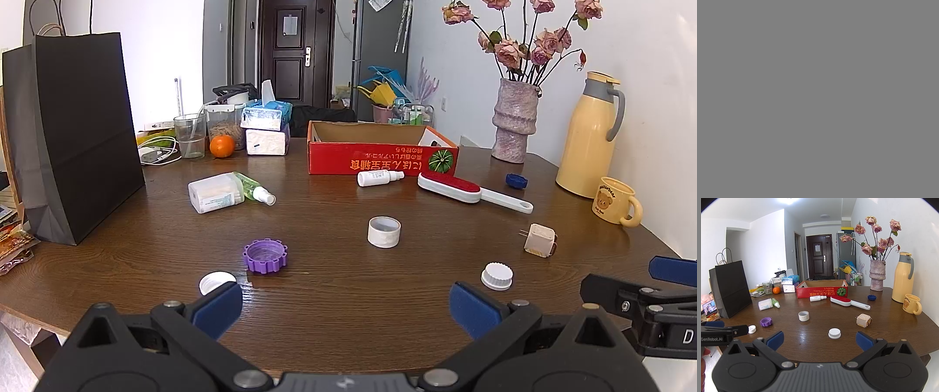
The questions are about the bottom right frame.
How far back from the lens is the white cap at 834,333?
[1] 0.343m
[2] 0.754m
[1]
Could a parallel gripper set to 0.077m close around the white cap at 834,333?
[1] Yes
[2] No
[1]
